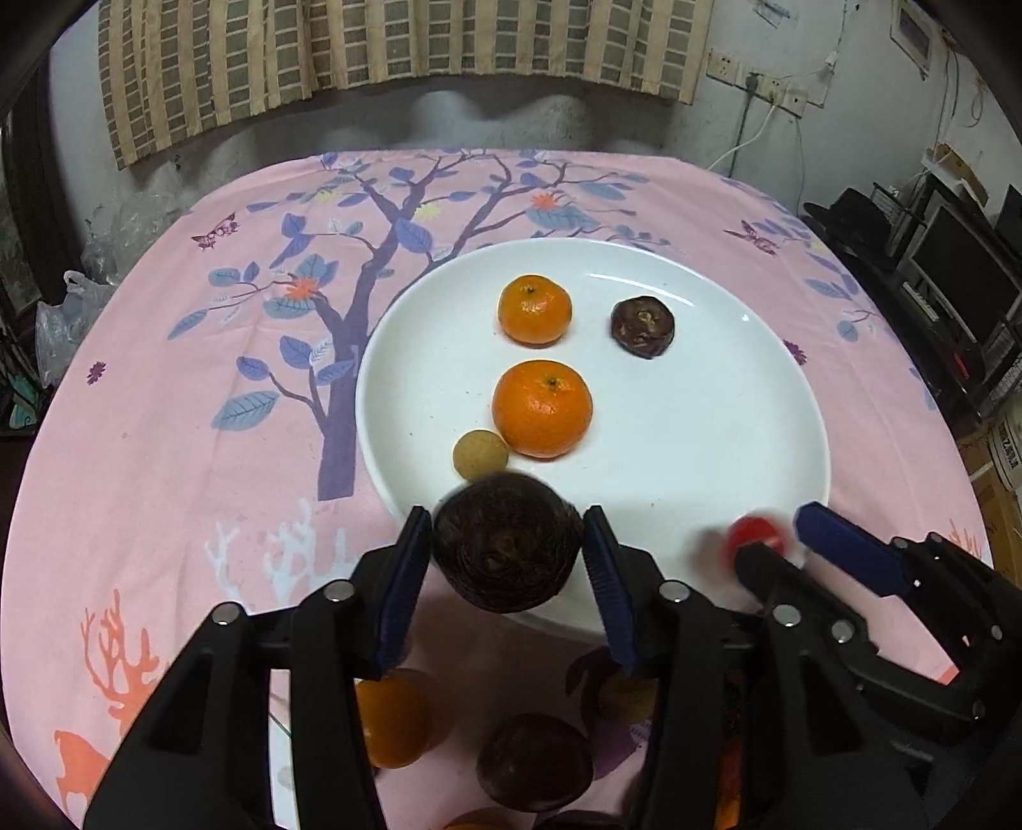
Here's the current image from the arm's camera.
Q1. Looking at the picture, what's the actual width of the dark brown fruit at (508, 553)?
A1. approximately 4.2 cm

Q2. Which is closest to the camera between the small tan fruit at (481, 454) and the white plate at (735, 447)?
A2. the small tan fruit

